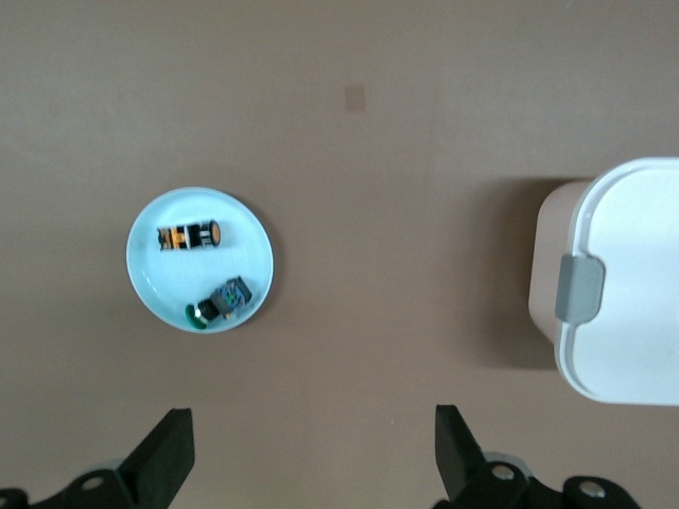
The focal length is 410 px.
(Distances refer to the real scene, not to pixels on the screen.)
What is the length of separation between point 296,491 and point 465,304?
0.365 metres

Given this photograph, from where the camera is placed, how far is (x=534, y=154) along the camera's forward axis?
49.8 cm

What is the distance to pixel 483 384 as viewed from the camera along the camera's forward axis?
0.558 meters

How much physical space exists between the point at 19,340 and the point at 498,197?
661mm

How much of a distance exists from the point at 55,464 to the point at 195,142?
20.00 inches

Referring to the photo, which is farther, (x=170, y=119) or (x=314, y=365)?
(x=314, y=365)

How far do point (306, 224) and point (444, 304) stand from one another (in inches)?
8.15

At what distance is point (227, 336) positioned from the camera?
0.549 metres

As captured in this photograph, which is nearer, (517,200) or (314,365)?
(517,200)

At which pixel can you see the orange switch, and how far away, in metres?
[189,237], 0.484 metres

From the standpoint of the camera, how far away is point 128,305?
0.543 meters

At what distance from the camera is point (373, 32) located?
0.474 m

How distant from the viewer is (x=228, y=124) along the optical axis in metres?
0.496

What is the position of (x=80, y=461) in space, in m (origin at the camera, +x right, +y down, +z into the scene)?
(-0.380, 0.293, 0.589)

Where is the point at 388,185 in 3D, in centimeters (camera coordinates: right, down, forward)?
(5.7, -9.1, 50.8)

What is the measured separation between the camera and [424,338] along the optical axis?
1.793 ft

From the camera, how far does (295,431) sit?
0.575m
